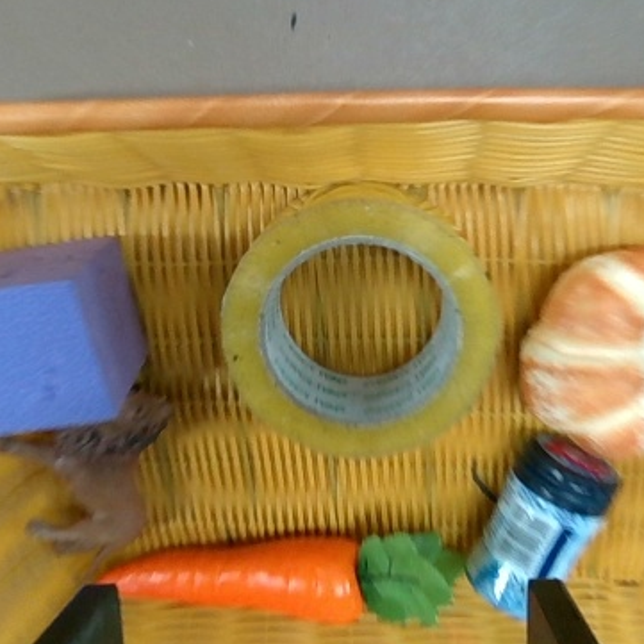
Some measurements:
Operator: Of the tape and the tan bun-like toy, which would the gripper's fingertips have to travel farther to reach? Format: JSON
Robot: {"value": "tan bun-like toy"}
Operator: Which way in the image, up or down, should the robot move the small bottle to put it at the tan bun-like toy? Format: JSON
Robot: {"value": "up"}
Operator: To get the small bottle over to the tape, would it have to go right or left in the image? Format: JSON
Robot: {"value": "left"}
